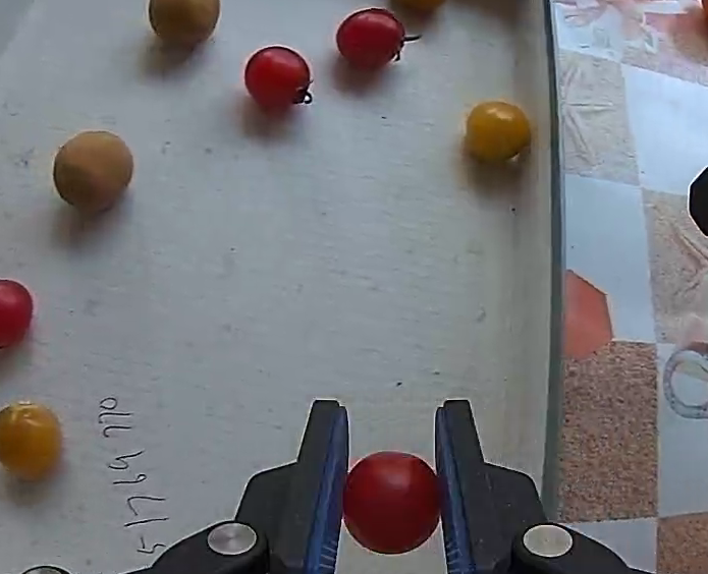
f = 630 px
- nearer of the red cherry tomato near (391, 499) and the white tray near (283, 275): the red cherry tomato
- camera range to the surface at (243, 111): 0.210 m
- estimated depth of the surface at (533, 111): 0.211 m
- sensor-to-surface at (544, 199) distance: 0.193 m
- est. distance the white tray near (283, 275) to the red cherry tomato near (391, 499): 0.097 m
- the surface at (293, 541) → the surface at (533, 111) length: 0.179 m
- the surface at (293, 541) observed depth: 0.078 m
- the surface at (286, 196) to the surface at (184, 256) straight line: 0.039 m
